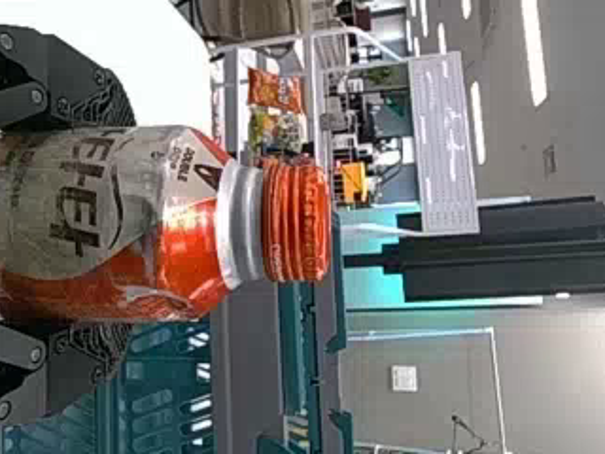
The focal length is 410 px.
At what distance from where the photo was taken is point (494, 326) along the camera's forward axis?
2.10 m

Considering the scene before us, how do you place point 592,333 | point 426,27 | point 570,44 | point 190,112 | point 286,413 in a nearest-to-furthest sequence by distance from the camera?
point 286,413, point 190,112, point 592,333, point 570,44, point 426,27

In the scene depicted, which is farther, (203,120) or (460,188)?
(460,188)

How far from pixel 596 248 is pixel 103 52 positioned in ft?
4.93

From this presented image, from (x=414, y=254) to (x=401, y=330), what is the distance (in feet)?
2.78

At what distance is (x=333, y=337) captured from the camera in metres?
0.54

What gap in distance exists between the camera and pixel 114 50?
52.1 centimetres

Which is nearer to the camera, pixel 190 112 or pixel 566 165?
pixel 190 112

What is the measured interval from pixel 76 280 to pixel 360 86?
29.538 ft

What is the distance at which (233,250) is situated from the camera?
0.422ft

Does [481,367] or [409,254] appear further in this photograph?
[481,367]

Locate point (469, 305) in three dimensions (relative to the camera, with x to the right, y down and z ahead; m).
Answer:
(0.869, 0.409, 2.164)

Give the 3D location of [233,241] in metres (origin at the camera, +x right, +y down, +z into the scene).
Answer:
(-0.022, 0.004, 0.128)

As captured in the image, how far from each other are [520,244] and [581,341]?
3.218 feet

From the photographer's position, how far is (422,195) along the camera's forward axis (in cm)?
152.8

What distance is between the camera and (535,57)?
13.245 ft

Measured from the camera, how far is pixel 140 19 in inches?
22.75

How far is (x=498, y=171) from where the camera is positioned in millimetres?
5167

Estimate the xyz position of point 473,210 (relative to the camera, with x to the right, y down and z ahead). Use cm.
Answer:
(61.2, -5.8, 149.0)

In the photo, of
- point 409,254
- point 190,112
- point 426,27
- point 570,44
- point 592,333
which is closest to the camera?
point 190,112

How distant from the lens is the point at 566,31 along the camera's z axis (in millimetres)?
3597

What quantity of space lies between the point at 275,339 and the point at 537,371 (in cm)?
222.1

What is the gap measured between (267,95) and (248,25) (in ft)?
2.48
